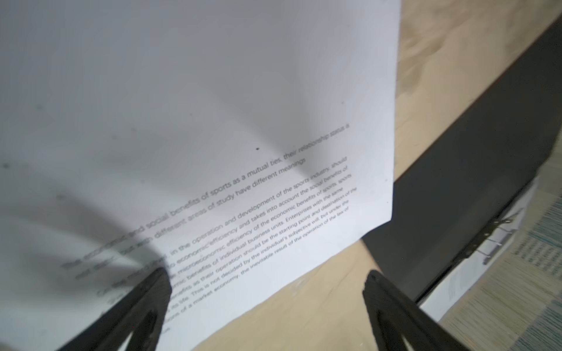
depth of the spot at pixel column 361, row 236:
16.4 cm
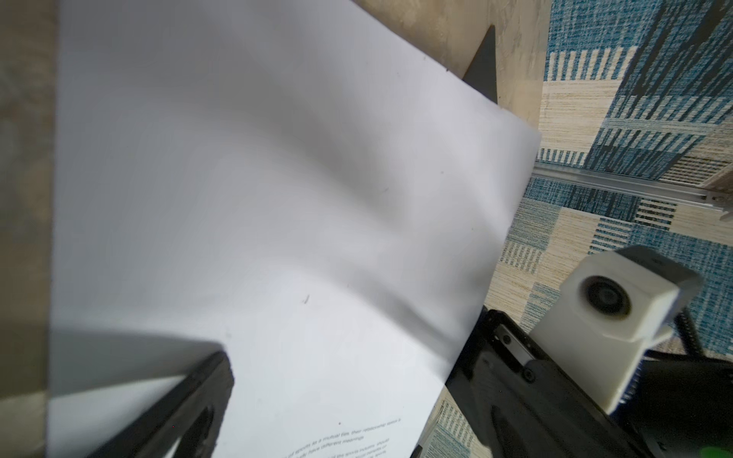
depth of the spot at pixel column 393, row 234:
12.4 cm
